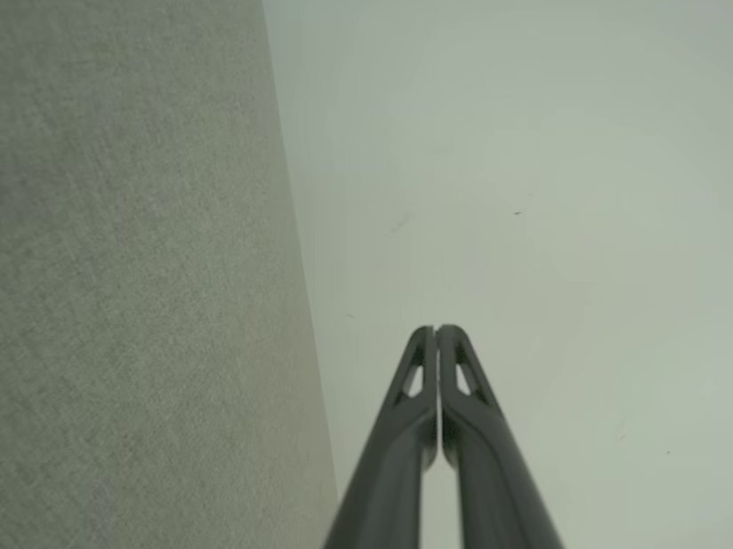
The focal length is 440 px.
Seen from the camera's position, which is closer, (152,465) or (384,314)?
(152,465)

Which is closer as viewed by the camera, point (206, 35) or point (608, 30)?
point (206, 35)

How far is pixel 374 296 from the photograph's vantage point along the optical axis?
67.9 centimetres

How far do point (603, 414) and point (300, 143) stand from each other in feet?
2.137

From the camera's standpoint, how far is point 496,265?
61.8 centimetres

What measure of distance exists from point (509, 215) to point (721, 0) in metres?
0.330

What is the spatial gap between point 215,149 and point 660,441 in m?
0.793

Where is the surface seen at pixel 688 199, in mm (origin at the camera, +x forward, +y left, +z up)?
(523, -423, 100)

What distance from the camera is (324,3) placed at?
1.603 feet

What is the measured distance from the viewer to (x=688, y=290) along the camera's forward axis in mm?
586

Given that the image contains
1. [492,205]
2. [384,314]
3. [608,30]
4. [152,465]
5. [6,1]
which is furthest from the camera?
[384,314]

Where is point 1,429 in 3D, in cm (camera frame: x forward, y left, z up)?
(13.8, 10.6, -4.5)

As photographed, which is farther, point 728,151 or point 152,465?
point 728,151

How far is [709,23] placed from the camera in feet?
1.393

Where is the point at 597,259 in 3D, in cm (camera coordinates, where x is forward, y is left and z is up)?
(59.0, -32.8, 2.1)

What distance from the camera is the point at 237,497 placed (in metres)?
0.270

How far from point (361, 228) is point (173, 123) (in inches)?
16.62

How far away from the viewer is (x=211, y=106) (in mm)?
242

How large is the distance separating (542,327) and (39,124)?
2.137 ft

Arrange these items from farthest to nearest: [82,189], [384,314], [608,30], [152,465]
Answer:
[384,314] → [608,30] → [152,465] → [82,189]

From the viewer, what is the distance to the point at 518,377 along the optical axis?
0.718 metres

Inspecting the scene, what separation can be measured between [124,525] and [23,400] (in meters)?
0.074

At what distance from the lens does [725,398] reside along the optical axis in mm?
611
